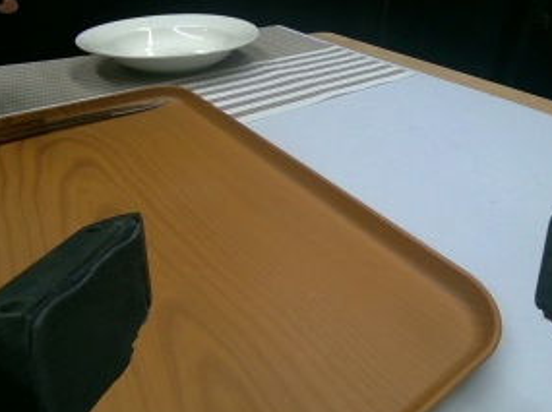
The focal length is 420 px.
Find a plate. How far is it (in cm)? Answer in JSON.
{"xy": [169, 37], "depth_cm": 56.0}
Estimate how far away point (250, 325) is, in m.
0.195
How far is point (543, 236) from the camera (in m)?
0.260
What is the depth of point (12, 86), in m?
0.440
